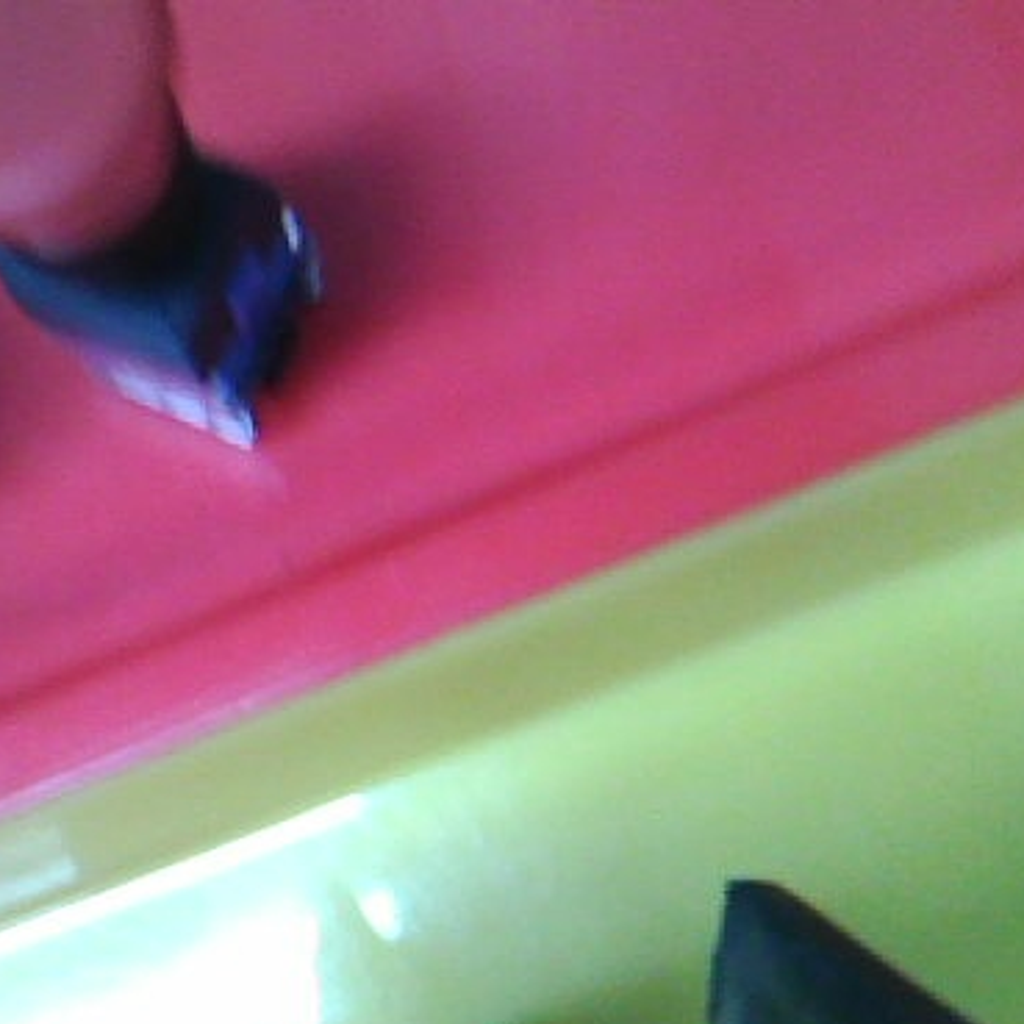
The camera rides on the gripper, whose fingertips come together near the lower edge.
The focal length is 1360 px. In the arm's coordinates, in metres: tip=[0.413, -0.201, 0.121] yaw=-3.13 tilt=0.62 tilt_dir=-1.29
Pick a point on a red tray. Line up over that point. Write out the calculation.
Red tray: pixel (670, 262)
Where the gripper would land: (475, 987)
Error right in the picture: about 0.038 m
Error up in the picture: about 0.115 m
Picture right, in the arm's axes = (cos(yaw), sin(yaw)) = (cos(-3.13), sin(-3.13)) = (-1.000, -0.012)
Picture up, in the arm's axes = (-sin(yaw), cos(yaw)) = (0.012, -1.000)
Move = error right * picture right + error up * picture up = 0.038 * (-1.000, -0.012) + 0.115 * (0.012, -1.000) = (-0.037, -0.115) m
Goal = tip + move = (0.413, -0.201) + (-0.037, -0.115) = (0.376, -0.316) m
Length of the move = sqrt((-0.037)^2 + (-0.115)^2) = 0.121 m
Lined up before moving (within 0.02 m)? 0.121 >= 0.02, so no
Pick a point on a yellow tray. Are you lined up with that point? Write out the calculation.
Yellow tray: pixel (917, 695)
Where the gripper would land: (475, 987)
Error right in the picture: about 0.069 m
Error up in the picture: about 0.042 m
Picture right, in the arm's axes = (cos(yaw), sin(yaw)) = (cos(-3.13), sin(-3.13)) = (-1.000, -0.012)
Picture up, in the arm's axes = (-sin(yaw), cos(yaw)) = (0.012, -1.000)
Move = error right * picture right + error up * picture up = 0.069 * (-1.000, -0.012) + 0.042 * (0.012, -1.000) = (-0.068, -0.043) m
Goal = tip + move = (0.413, -0.201) + (-0.068, -0.043) = (0.345, -0.244) m
Length of the move = sqrt((-0.068)^2 + (-0.043)^2) = 0.080 m
Lined up (within 0.02 m)? 0.080 >= 0.02, so no
